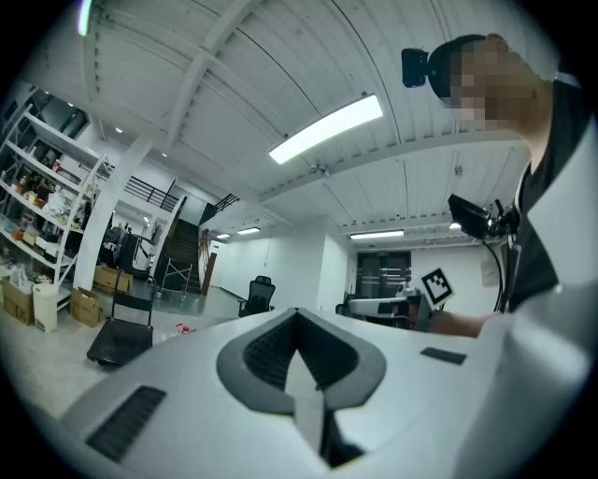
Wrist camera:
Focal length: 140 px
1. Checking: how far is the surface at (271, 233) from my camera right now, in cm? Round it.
roughly 442 cm
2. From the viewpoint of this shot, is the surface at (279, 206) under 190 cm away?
no
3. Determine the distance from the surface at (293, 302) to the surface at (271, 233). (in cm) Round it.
roughly 227 cm
